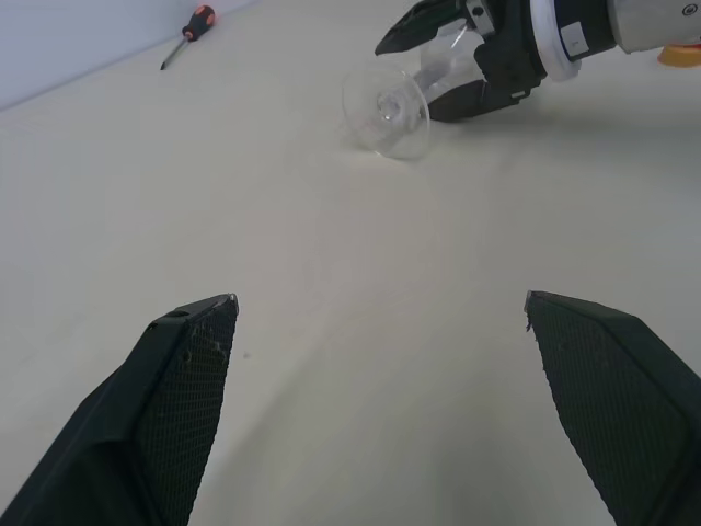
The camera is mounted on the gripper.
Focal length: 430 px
I'd like the distance from the camera to the point at [647, 340].
A. 0.041m B. 0.119m C. 0.203m D. 0.070m
D
The point at [200, 381] is how far from the point at [583, 339]?
A. 0.071m B. 0.143m
A
depth of the point at [492, 175]
A. 0.753m B. 0.464m C. 0.286m D. 0.176m
C
How much farther into the scene does the point at [352, 384] lie than the point at [200, 381]?
A. 0.243m B. 0.114m C. 0.517m
B
The point at [583, 339] and the point at [420, 119]: which of them is farther from the lens?
A. the point at [583, 339] B. the point at [420, 119]
B
How far off is the point at [602, 456] from whoever took this picture?
A. 0.121m B. 0.073m
B
How far is it from the point at [492, 175] over to the point at [420, 119]?
A. 0.070m B. 0.154m C. 0.338m D. 0.741m
A
